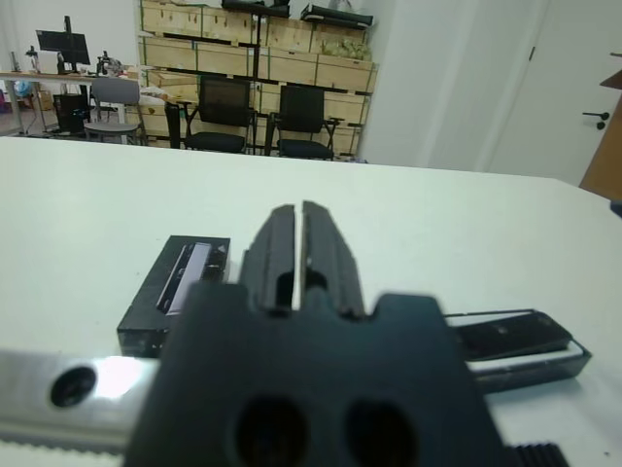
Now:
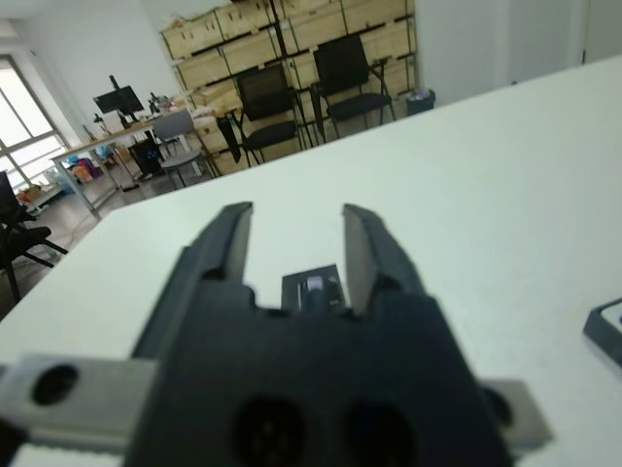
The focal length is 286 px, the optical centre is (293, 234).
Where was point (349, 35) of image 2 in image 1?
[316, 86]
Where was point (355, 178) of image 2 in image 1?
[277, 188]
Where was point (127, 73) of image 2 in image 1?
[87, 21]
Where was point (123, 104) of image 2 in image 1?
[68, 50]
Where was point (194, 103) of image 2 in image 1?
[148, 80]
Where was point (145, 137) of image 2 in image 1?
[78, 92]
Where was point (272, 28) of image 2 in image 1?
[251, 49]
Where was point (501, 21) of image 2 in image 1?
[433, 128]
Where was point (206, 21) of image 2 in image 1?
[190, 12]
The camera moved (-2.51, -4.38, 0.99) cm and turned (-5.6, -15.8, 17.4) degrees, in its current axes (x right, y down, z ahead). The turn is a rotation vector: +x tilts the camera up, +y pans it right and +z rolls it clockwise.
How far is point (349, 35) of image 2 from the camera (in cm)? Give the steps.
In image 1: (316, 86)
Lens distortion: small
Without the rotation = (316, 86) rotated by (5.6, 15.8, -17.4) degrees = (346, 29)
Disparity in y = 29 - 35 = -6 px, too small to triangulate
Depth by eye ~ 239.1 cm
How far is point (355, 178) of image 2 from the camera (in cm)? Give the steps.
In image 1: (277, 188)
Lens distortion: small
Without the rotation = (277, 188) rotated by (5.6, 15.8, -17.4) degrees = (338, 153)
Disparity in y = 153 - 178 = -25 px
Pixels from centre = 153 - 234 = -81 px
Depth = (focal length * move down - pixels from centre * move ahead) / disparity = (286 * (-4.38) - (-81) * 0.99) / (-25) = (-1252.68 - (-80.19)) / (-25) = -1172.49 / (-25) = 46.9 cm
